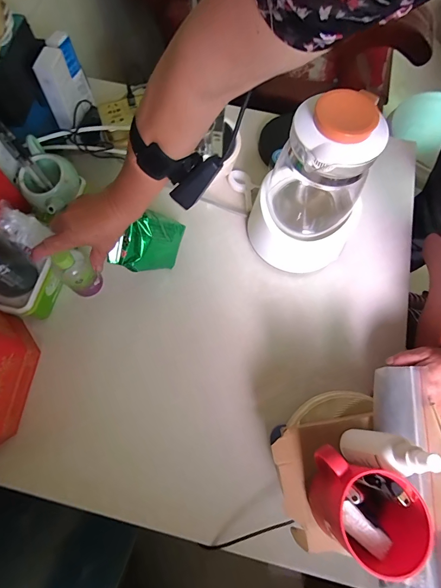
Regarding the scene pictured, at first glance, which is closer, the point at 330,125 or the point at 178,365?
the point at 330,125

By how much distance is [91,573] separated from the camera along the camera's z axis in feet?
2.032

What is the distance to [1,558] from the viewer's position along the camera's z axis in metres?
0.612

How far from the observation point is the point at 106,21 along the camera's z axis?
811 mm

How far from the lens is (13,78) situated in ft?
1.608

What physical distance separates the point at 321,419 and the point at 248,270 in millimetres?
268

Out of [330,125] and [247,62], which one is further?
[330,125]

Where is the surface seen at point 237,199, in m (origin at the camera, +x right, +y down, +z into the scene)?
(0.032, -0.183, 0.621)

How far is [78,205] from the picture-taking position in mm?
419

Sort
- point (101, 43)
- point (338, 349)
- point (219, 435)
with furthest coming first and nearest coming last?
point (101, 43), point (338, 349), point (219, 435)

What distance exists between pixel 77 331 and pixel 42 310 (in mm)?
65

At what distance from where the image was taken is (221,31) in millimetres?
244

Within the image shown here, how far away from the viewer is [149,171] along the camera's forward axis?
361 millimetres

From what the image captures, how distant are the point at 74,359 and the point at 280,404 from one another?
0.345m

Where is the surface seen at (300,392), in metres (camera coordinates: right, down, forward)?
(0.126, 0.156, 0.504)

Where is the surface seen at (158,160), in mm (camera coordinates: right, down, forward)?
(-68, -145, 352)

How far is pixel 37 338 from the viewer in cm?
53.5

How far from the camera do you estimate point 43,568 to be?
61.1cm

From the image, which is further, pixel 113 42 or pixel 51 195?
pixel 113 42

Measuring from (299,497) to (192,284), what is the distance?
34.7 cm

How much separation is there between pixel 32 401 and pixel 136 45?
978mm

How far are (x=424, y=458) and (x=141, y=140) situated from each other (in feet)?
1.327

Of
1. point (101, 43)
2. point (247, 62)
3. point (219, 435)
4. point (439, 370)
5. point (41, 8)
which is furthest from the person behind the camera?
point (101, 43)
